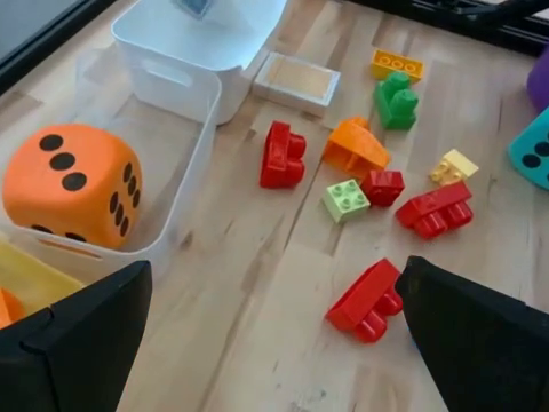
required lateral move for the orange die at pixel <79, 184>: left
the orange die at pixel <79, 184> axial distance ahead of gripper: 15.4 cm
